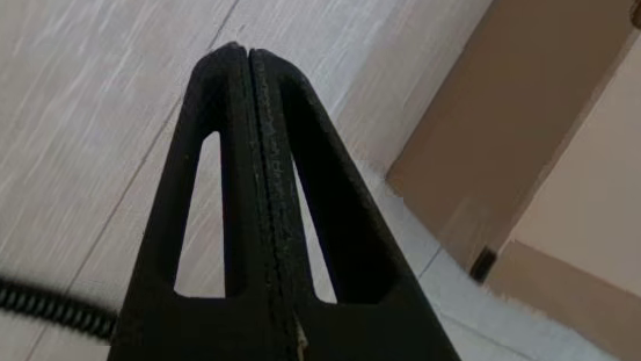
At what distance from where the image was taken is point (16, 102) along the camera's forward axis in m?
0.391

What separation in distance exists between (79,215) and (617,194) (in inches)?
12.98

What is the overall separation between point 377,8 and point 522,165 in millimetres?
118

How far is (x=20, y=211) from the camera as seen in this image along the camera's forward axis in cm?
41.6

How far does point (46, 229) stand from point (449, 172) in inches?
8.99

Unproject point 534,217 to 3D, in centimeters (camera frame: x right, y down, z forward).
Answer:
(12.7, 2.1, 49.8)

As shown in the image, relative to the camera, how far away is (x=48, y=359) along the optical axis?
0.458m

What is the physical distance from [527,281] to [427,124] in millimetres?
100

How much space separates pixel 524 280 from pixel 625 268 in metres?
0.137

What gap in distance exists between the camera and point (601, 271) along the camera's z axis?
20.69 inches

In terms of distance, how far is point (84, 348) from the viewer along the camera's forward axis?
46.1 cm

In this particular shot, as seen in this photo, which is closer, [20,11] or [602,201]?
[20,11]

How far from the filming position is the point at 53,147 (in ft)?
1.332

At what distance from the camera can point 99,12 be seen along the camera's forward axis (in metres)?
0.384

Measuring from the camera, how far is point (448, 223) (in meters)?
0.406

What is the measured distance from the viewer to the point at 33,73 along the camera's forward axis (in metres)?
0.387

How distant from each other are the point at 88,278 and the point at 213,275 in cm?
7.6

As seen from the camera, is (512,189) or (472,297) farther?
(472,297)

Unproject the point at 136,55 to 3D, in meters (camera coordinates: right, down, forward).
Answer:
(-0.102, -0.069, 0.398)

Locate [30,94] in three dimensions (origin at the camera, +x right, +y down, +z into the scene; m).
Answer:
(-0.160, -0.047, 0.391)
